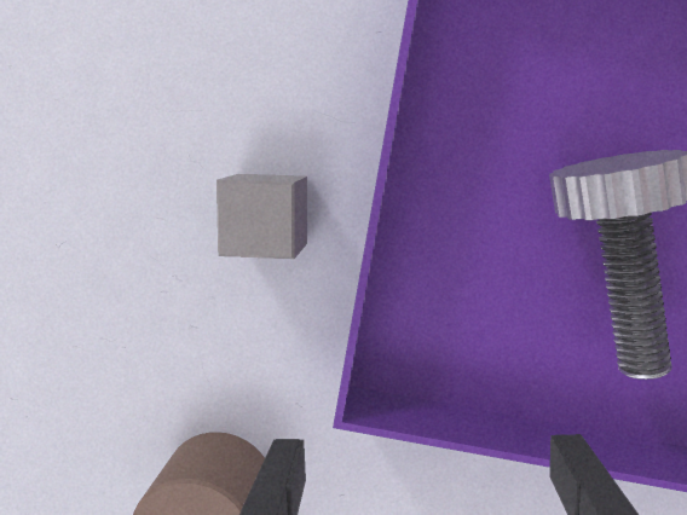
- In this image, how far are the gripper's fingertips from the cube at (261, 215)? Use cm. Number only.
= 10.3
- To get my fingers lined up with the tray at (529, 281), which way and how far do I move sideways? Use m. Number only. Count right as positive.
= +0.048
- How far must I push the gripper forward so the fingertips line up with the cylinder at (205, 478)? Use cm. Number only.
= 4.5
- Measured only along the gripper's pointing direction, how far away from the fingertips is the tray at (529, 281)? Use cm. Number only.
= 7.1
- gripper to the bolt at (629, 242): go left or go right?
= right
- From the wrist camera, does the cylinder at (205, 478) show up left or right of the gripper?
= left
